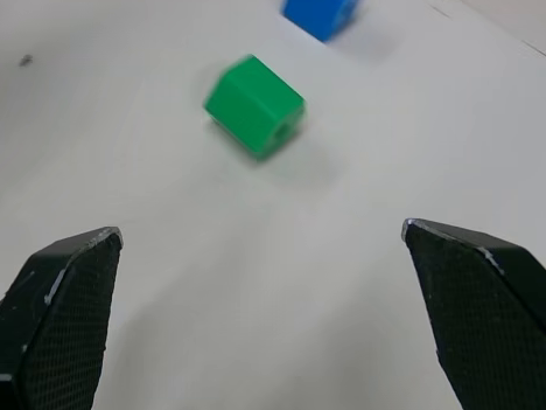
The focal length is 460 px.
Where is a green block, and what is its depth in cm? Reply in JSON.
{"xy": [251, 102], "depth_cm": 16.9}
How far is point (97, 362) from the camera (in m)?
0.087
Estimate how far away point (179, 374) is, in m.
0.139
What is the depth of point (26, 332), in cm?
6.1
